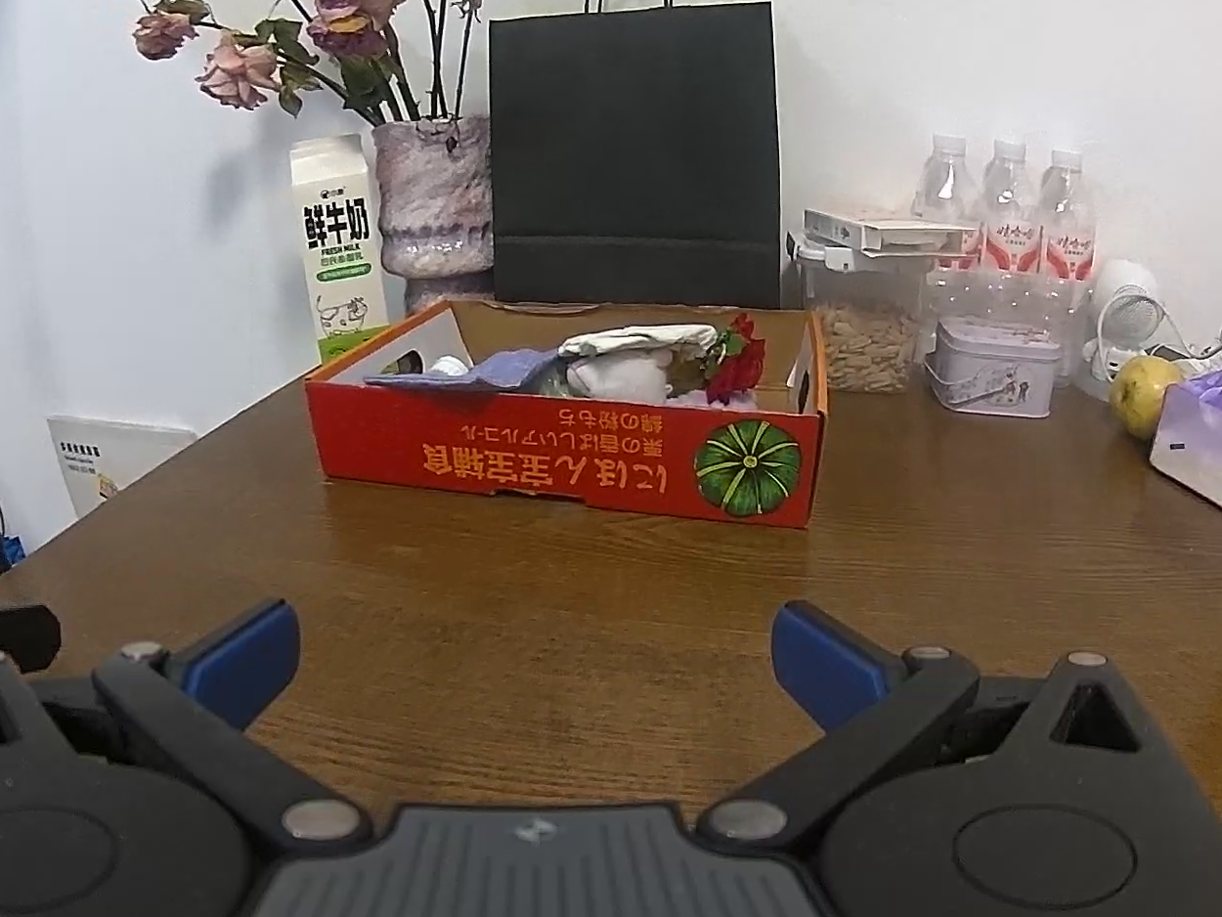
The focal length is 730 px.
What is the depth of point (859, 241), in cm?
49.3
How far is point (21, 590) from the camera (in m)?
0.361
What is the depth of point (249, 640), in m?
0.109
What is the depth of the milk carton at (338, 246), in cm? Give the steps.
True span ≈ 6.8 cm
Edge pixels: (303, 252), (378, 241)
Span in the image = sqrt((378 - 303)^2 + (252 - 241)^2) = 76 px
Distance = focal length * true span / span in the image = 730 * 6.8 / 76 = 65.3 cm
